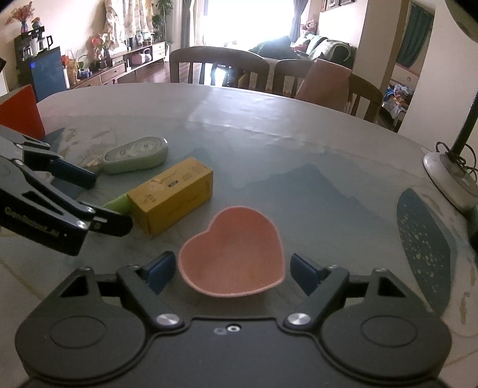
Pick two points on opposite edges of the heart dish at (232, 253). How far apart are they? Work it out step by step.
Actual size ~ 6.4 cm
Edges: (178, 267), (281, 240)
Apparent size = sqrt((281 - 178)**2 + (267 - 240)**2) = 106 px
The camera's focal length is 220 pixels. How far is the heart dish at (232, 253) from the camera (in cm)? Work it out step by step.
Distance = focal length * actual size / apparent size = 220 * 6.4 / 106 = 13.3 cm
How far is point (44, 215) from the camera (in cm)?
8.6
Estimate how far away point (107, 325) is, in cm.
4.9
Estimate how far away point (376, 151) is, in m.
0.312
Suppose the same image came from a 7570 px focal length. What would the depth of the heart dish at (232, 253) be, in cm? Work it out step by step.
Distance = focal length * actual size / apparent size = 7570 * 6.4 / 106 = 457.1 cm
